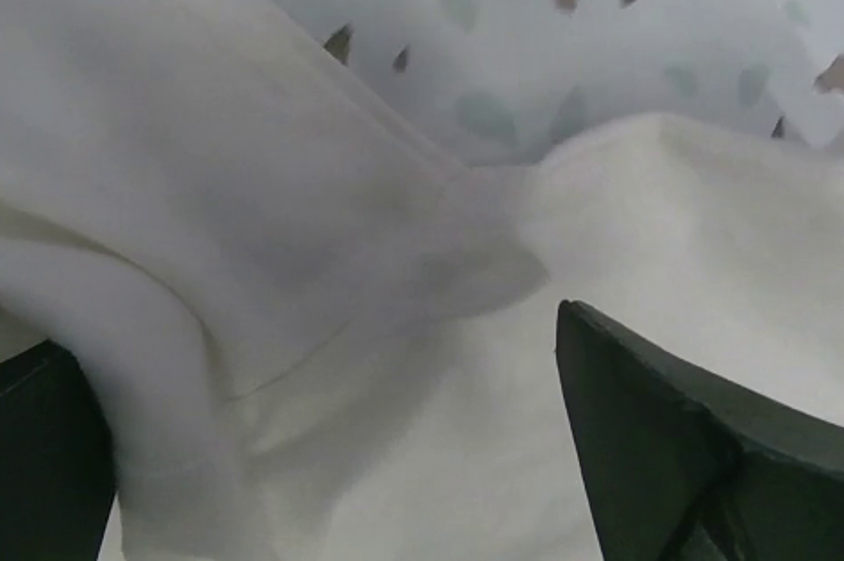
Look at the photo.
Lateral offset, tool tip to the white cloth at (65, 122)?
Maybe 0.055 m left.

